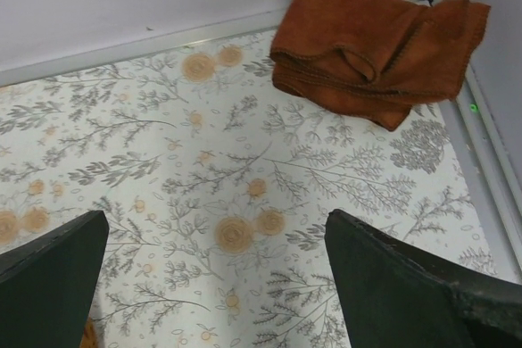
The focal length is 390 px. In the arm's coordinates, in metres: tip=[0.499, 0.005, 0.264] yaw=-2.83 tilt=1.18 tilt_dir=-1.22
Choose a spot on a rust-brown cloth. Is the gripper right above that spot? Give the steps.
Rust-brown cloth: at (371, 52)
Spot straight below the gripper: (245, 261)
Gap right in the picture ≈ 0.136 m
Gap up in the picture ≈ 0.200 m
Picture right, in the arm's axes = (cos(yaw), sin(yaw)) = (cos(-2.83), sin(-2.83)) = (-0.952, -0.307)
Picture up, in the arm's axes = (-sin(yaw), cos(yaw)) = (0.307, -0.952)
Move = gap right * picture right + gap up * picture up = 0.136 * (-0.952, -0.307) + 0.200 * (0.307, -0.952) = (-0.068, -0.232) m
New position = tip + move = (0.499, 0.005) + (-0.068, -0.232) = (0.431, -0.227) m
Distance to move = sqrt((-0.068)^2 + (-0.232)^2) = 0.242 m
Lined up (within 0.02 m)? 0.242 >= 0.02, so no
